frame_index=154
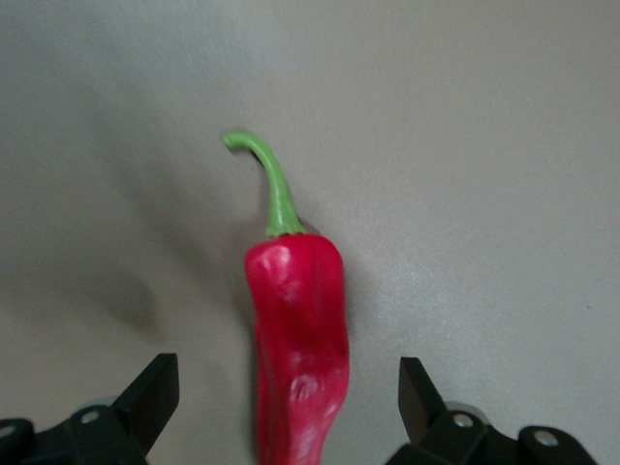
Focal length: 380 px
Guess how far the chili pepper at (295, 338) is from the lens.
Around 15.0 cm.
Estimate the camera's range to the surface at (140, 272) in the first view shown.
16.6 cm or so.
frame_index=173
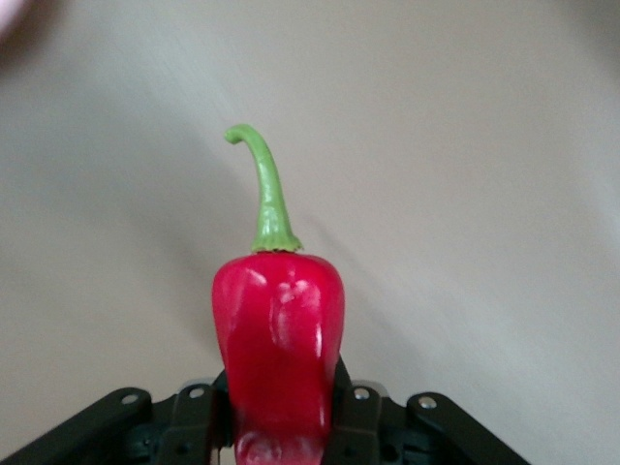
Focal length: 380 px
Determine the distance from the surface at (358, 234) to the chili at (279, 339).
I get 17.6 cm.
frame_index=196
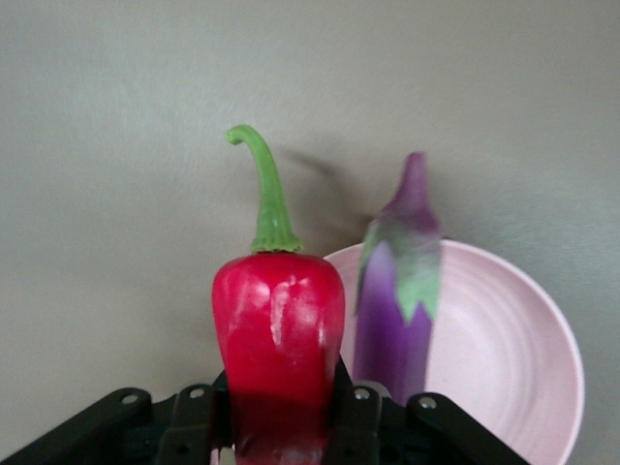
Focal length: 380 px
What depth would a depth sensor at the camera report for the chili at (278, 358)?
Close to 11.1 cm.
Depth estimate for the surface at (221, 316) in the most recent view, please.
The depth is 11.6 cm.
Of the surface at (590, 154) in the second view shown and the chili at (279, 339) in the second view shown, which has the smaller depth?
The chili at (279, 339) in the second view shown, by the look of it.
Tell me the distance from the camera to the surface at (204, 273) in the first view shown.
Around 17.0 cm.
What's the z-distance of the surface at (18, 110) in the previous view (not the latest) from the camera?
27.0 cm, roughly.
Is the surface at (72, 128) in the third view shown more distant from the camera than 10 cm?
Yes
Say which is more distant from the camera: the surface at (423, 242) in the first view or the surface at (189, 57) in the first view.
the surface at (423, 242) in the first view
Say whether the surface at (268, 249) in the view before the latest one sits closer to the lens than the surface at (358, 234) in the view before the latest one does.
Yes
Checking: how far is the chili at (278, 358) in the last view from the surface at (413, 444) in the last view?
Estimated: 4.5 cm.
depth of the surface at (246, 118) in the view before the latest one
It's about 27.4 cm away.
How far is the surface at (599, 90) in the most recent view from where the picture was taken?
20.2 cm.
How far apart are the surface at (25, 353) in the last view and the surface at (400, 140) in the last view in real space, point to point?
They're about 25.6 cm apart.
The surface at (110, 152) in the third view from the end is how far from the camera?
Approximately 15.6 cm.
